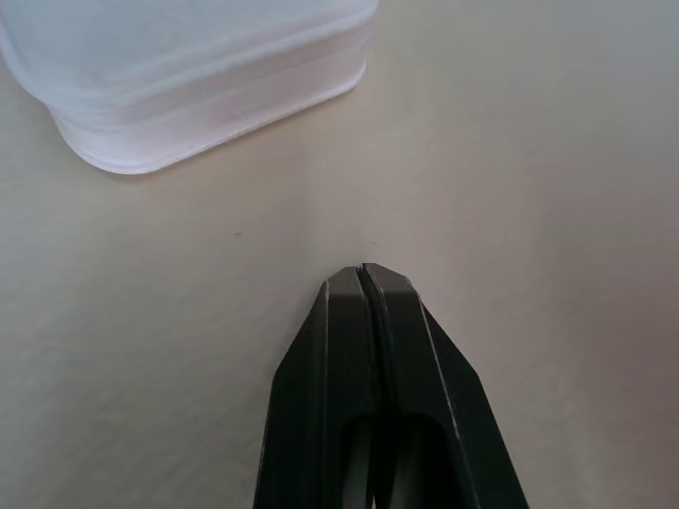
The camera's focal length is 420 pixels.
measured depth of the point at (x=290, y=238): 4.1in.
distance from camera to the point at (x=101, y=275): 3.7in.
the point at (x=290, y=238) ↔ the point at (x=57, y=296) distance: 2.1in.
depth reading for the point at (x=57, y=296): 3.6in.
